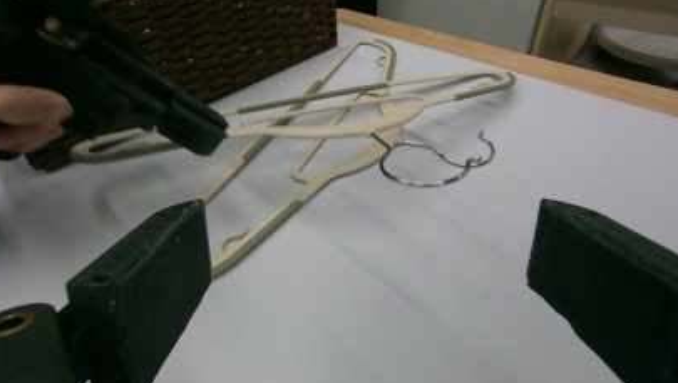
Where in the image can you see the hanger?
(359, 124)

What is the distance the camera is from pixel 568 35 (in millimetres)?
1512

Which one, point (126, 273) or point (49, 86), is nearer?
point (126, 273)

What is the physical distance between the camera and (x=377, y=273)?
23.1 centimetres

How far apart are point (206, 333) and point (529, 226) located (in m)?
0.218

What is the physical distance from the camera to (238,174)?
1.031 feet

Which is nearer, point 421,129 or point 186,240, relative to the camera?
point 186,240

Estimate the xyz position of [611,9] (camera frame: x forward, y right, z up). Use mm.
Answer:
(1157, 868, 581)

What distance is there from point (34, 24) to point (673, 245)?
0.387 metres

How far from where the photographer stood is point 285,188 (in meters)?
0.296

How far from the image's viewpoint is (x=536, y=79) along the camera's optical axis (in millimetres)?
389

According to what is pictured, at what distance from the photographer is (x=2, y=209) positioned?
30.5 centimetres

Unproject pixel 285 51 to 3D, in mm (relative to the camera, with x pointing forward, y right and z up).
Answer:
(445, -66, 173)

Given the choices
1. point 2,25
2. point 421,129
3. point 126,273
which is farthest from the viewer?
point 421,129

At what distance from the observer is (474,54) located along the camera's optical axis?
487 millimetres

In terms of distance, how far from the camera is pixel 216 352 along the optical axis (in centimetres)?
20.2

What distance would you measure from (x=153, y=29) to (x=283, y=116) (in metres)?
0.143

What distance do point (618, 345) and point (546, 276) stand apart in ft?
0.069
